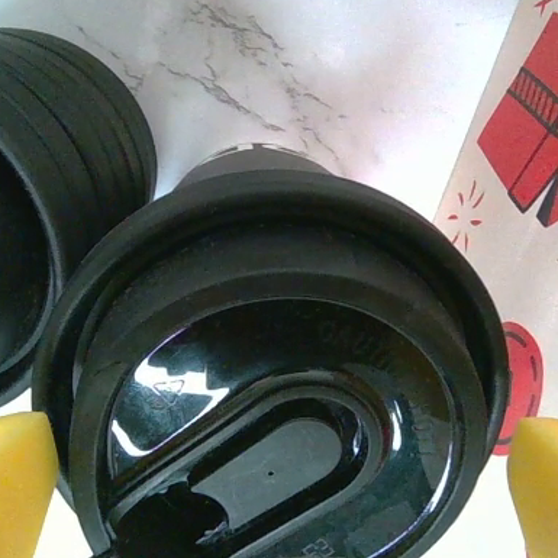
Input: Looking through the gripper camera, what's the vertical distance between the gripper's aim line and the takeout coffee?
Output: 19 millimetres up
